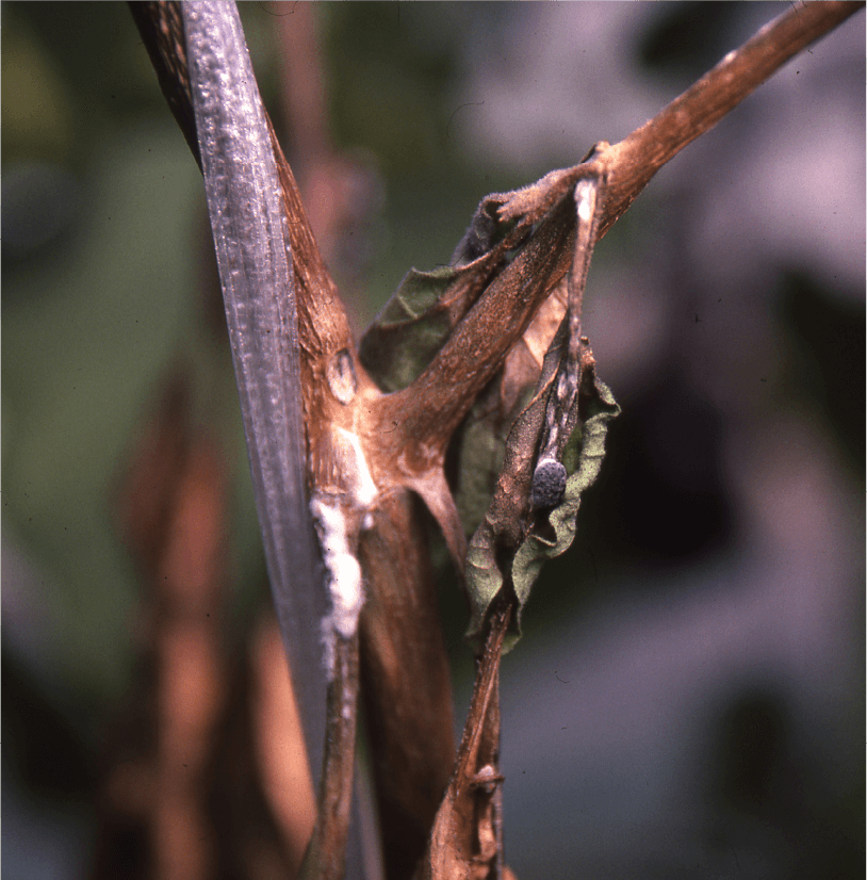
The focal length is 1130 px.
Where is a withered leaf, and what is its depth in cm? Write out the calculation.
Pixel: (510, 501)
Edge pixels: (474, 639), (591, 356)
Size in pixels = sqrt((591 - 474)^2 + (639 - 356)^2) = 306 px
Real size ≈ 2.4 cm
Depth = focal length * real size / size in pixels = 1130 * 2.4 / 306 = 8.9 cm
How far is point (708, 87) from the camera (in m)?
0.082
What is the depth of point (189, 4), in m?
0.085
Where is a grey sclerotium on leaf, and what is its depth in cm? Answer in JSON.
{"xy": [547, 484], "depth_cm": 8.6}
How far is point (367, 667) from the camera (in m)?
0.099
